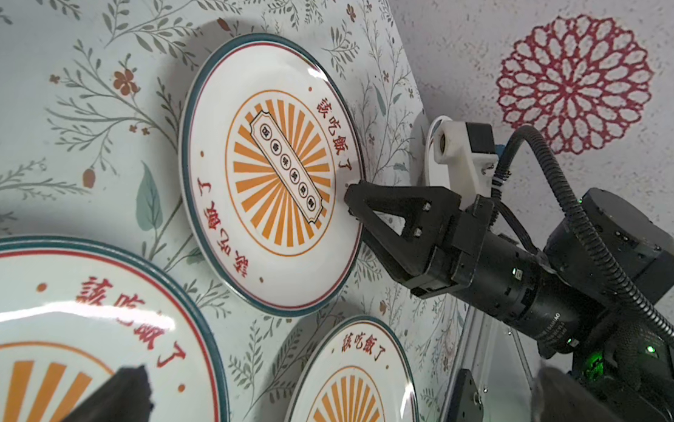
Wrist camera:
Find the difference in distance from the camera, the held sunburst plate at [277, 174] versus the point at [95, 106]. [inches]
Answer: 3.7
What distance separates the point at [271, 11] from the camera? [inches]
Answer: 12.0
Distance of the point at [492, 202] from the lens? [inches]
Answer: 12.0
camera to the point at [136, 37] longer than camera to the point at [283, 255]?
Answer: Nope
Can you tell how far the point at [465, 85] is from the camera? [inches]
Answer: 22.1
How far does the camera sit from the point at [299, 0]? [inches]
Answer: 13.1
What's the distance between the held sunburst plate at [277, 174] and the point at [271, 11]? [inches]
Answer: 4.8
